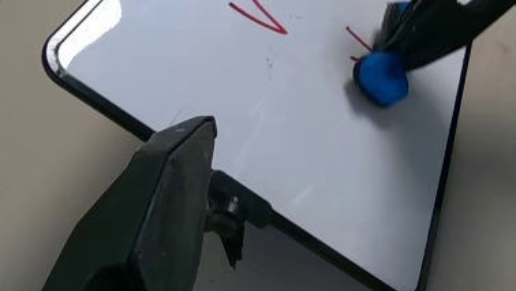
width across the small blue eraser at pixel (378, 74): 1.3in.
